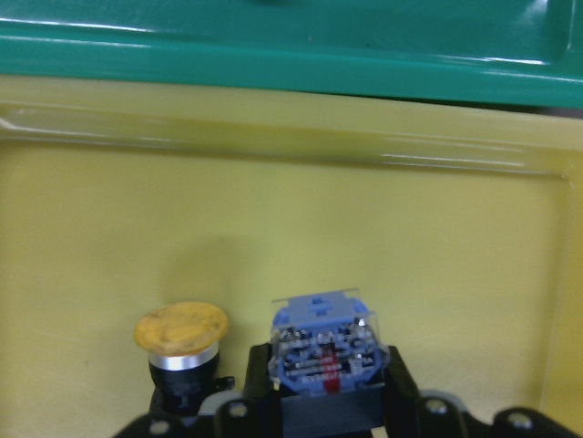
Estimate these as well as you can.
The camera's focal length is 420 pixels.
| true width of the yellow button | 3.8 centimeters |
